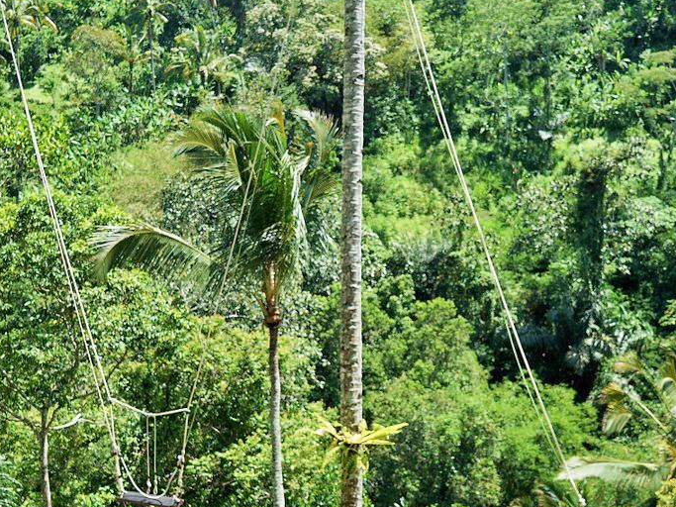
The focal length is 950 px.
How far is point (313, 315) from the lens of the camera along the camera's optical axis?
64.0ft

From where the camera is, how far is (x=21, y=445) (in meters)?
14.9

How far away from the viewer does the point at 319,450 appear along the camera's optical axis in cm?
1453

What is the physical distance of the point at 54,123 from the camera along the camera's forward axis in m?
13.1

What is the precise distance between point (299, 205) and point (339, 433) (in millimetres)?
3351

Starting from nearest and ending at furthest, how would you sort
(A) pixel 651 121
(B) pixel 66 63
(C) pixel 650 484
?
(C) pixel 650 484
(A) pixel 651 121
(B) pixel 66 63

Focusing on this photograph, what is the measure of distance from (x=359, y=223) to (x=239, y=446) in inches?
303

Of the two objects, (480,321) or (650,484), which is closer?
(650,484)

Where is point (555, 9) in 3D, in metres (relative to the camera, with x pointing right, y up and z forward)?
(8.51, 9.52, 36.85)

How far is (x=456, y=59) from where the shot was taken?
37119 millimetres

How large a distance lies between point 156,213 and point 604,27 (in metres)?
24.5

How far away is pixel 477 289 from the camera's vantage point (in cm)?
2797

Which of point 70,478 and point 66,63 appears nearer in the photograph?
point 70,478

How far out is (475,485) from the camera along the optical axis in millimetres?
20869

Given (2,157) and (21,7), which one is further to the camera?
(21,7)

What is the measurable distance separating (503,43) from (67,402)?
26816 millimetres

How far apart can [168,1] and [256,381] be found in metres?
34.0

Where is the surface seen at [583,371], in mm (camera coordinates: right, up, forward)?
(6891, -3321, 26204)

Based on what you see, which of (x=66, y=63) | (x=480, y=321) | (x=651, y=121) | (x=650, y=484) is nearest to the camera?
(x=650, y=484)

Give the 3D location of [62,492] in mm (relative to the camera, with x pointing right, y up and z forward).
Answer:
(-4230, -3686, 14724)

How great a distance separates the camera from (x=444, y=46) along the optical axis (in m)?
37.9

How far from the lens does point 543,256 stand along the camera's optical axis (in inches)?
1126

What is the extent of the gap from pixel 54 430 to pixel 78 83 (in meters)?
27.2
